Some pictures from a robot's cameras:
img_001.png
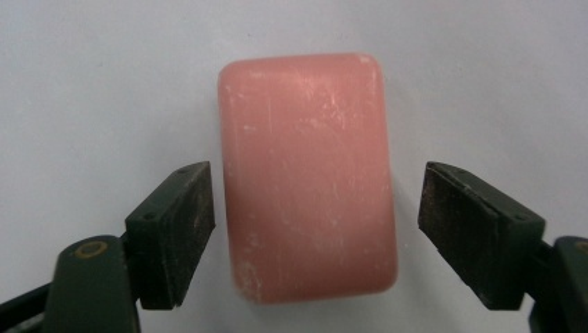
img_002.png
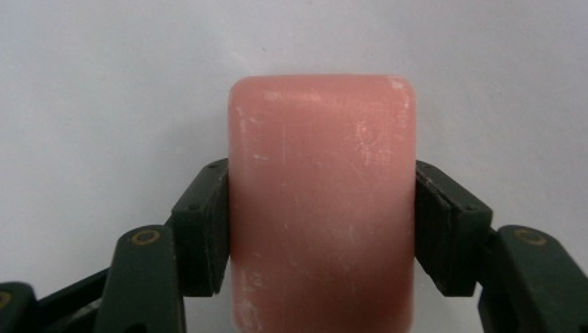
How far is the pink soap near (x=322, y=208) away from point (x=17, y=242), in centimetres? 12.0 centimetres.
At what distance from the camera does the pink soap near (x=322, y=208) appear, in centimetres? 7.0 centimetres.
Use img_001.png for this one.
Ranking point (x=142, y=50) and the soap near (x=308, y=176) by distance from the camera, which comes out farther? Point (x=142, y=50).
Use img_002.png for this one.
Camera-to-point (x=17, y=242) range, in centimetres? 11.2 centimetres.
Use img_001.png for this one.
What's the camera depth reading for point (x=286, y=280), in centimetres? 9.2 centimetres.
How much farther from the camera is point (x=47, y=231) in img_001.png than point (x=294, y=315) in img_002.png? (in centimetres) 4.1 centimetres.
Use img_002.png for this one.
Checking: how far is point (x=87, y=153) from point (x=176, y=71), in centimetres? 4.5 centimetres.
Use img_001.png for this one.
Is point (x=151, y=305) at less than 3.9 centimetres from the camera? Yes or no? No.
